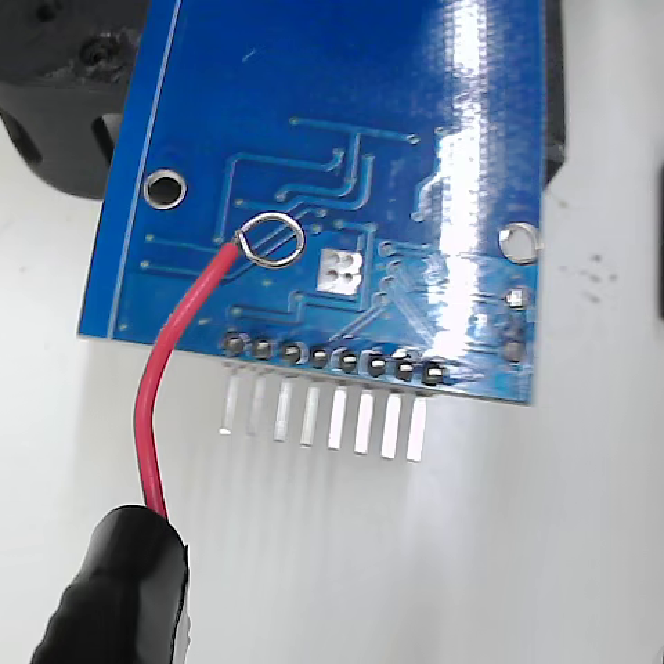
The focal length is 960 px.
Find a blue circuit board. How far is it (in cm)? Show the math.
Location: (376, 121)
Opposite edges: (111, 177), (539, 201)
Span in the image = sqrt((539 - 111)^2 + (201 - 177)^2) = 429 px
Actual span ≈ 8.9 cm
Depth = focal length * actual span / span in the image = 960 * 8.9 / 429 = 19.9 cm
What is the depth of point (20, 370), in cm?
27.0
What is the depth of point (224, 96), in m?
0.198
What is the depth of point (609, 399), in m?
0.259
